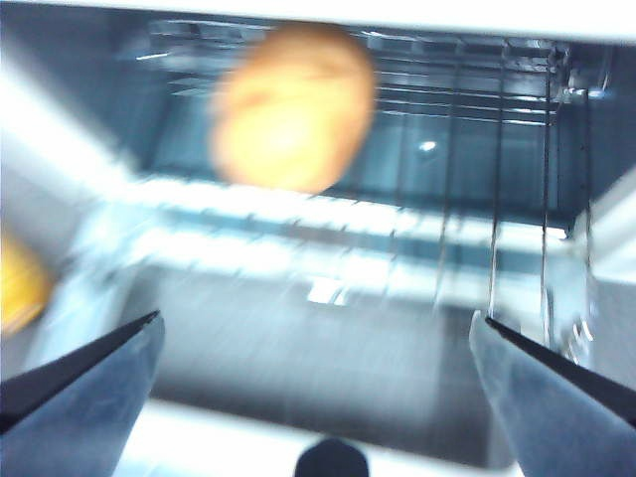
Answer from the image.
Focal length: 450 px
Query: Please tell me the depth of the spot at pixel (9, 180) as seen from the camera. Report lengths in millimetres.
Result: It's 342 millimetres away.
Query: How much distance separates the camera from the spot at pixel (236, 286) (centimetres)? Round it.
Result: The camera is 30 centimetres from the spot at pixel (236, 286).
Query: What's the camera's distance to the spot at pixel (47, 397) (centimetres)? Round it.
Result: Somewhere near 6 centimetres.
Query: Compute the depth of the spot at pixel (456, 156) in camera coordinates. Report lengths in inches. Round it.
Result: I'd estimate 11 inches.
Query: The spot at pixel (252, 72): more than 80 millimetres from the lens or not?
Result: Yes.
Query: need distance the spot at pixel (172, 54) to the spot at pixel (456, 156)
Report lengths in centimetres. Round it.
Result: Around 19 centimetres.
